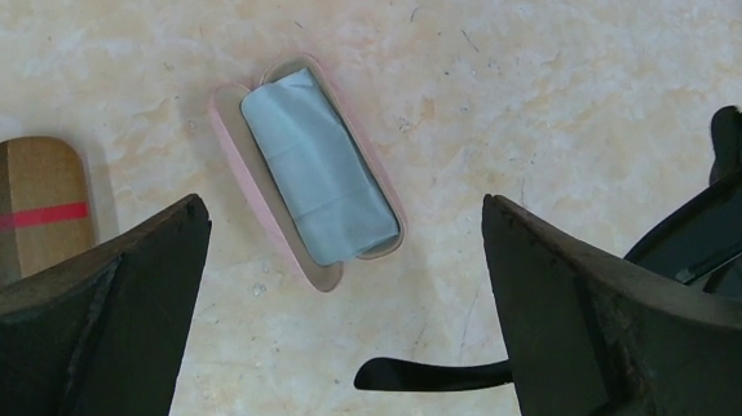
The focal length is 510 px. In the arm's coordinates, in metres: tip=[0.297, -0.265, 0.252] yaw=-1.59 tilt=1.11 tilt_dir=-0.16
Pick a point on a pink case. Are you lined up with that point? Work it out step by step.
Pink case: at (248, 166)
Where the gripper would land if lowered straight down: (273, 234)
Gap right in the image ≈ -0.017 m
Gap up in the image ≈ 0.045 m
Image right, in the arm's axes = (cos(yaw), sin(yaw)) = (cos(-1.59), sin(-1.59)) = (-0.019, -1.000)
Image up, in the arm's axes = (-sin(yaw), cos(yaw)) = (1.000, -0.019)
Move = gap right × image right + gap up × image up = -0.017 × (-0.019, -1.000) + 0.045 × (1.000, -0.019) = (0.045, 0.016) m
Goal = tip + move = (0.297, -0.265) + (0.045, 0.016) = (0.342, -0.249) m
Distance to move = √(0.045² + 0.016²) = 0.048 m
Lined up (within 0.02 m)? 0.048 ≥ 0.02, so no
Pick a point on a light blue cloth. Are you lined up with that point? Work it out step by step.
Light blue cloth: at (334, 200)
Where the gripper would land if lowered straight down: (273, 234)
Gap right in the image ≈ 0.047 m
Gap up in the image ≈ 0.027 m
Image right, in the arm's axes = (cos(yaw), sin(yaw)) = (cos(-1.59), sin(-1.59)) = (-0.019, -1.000)
Image up, in the arm's axes = (-sin(yaw), cos(yaw)) = (1.000, -0.019)
Move = gap right × image right + gap up × image up = 0.047 × (-0.019, -1.000) + 0.027 × (1.000, -0.019) = (0.026, -0.048) m
Goal = tip + move = (0.297, -0.265) + (0.026, -0.048) = (0.323, -0.313) m
Distance to move = √(0.026² + (-0.048)²) = 0.055 m
Lined up (within 0.02 m)? 0.055 ≥ 0.02, so no
